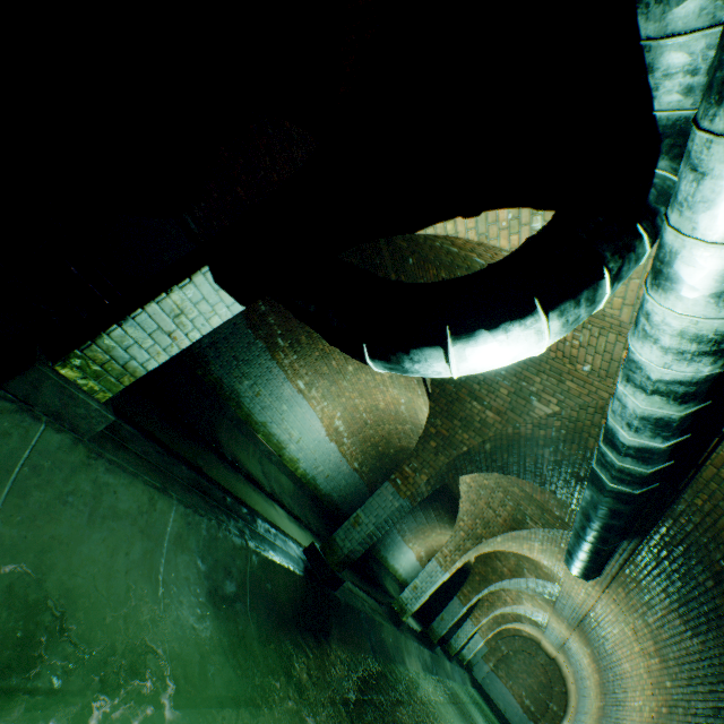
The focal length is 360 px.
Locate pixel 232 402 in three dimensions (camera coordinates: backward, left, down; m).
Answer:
(-9.24, 3.31, 1.03)

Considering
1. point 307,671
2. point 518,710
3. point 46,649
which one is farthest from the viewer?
point 518,710

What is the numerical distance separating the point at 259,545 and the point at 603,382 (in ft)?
15.1

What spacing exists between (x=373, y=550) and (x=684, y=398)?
59.6 ft

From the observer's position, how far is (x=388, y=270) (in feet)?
22.2

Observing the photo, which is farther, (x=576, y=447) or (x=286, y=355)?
(x=286, y=355)

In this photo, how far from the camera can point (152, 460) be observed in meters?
3.30

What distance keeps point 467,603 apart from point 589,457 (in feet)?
34.4

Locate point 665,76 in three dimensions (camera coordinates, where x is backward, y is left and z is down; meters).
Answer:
(-1.90, -1.59, -1.50)

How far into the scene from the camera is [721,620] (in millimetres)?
4770

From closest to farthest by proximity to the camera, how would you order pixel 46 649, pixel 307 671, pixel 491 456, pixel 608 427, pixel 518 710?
pixel 46 649 < pixel 608 427 < pixel 307 671 < pixel 491 456 < pixel 518 710

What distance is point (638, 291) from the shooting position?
3346 mm

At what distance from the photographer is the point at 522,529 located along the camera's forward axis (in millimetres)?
9031

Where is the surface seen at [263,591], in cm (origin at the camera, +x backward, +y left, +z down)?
(-395, 108, 250)

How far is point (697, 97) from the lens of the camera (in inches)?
74.9

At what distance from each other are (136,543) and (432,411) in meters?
5.09

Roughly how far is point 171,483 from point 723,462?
558 cm

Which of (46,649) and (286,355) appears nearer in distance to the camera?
(46,649)

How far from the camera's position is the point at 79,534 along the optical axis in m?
2.24

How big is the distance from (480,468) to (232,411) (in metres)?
6.10

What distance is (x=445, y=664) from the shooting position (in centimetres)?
1426

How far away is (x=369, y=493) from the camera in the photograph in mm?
15367

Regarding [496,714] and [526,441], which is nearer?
[526,441]
